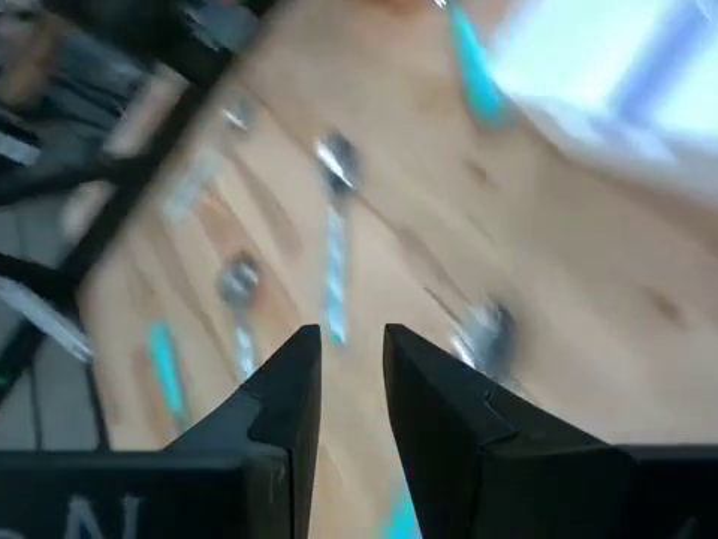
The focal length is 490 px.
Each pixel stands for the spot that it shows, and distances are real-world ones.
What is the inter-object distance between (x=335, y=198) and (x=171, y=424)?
0.27 metres

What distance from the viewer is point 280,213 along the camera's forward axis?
0.45m

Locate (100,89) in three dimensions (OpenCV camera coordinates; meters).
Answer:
(-0.862, -0.603, 1.538)

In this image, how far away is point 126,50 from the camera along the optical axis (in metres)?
0.52

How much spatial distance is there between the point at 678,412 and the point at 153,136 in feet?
1.96

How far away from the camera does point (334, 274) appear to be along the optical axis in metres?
0.39

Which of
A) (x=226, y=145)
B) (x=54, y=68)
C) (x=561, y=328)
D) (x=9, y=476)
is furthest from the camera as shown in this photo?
(x=54, y=68)

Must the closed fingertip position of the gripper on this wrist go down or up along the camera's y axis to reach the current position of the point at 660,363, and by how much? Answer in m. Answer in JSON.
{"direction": "down", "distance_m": 0.029}

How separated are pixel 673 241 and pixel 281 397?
0.861ft

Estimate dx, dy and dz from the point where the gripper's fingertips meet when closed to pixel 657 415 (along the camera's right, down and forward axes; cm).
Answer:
(14.2, 5.3, 13.7)

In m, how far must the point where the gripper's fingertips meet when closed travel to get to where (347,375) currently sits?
0.25

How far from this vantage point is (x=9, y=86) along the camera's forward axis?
134.3 centimetres

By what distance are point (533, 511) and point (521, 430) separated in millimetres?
13

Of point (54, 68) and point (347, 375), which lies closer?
point (347, 375)

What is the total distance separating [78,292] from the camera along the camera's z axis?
65.4cm

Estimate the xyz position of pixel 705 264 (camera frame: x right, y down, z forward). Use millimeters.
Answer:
(170, -3, 254)

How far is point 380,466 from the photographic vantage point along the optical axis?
32.0 centimetres

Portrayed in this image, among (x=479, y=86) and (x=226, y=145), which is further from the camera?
(x=226, y=145)

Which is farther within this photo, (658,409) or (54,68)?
(54,68)

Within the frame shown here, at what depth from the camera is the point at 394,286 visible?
13.97 inches

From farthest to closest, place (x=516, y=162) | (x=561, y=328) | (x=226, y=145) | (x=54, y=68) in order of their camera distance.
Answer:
1. (x=54, y=68)
2. (x=226, y=145)
3. (x=516, y=162)
4. (x=561, y=328)

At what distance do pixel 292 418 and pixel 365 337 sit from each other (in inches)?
11.61

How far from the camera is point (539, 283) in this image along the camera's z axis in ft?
0.97

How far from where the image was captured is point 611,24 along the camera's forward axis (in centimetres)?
30.9

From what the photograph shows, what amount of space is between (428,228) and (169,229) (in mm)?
347

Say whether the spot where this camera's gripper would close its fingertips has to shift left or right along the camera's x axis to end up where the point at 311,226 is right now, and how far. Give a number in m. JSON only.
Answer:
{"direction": "left", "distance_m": 0.043}

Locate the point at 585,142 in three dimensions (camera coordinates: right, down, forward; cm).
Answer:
(12.1, -6.8, 27.1)
